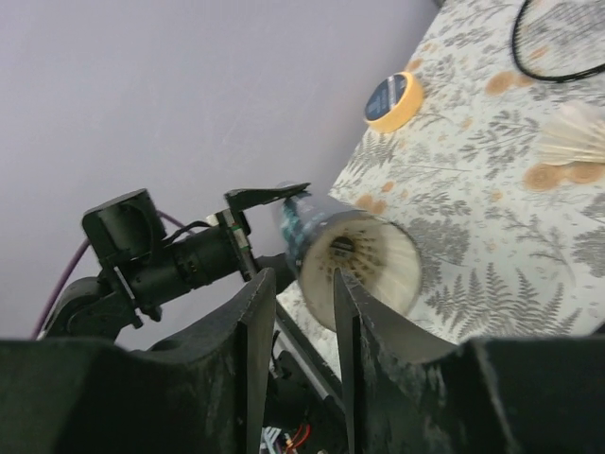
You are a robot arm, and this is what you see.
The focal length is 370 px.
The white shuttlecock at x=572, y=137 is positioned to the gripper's right.
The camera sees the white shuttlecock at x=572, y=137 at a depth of 13.6 inches.
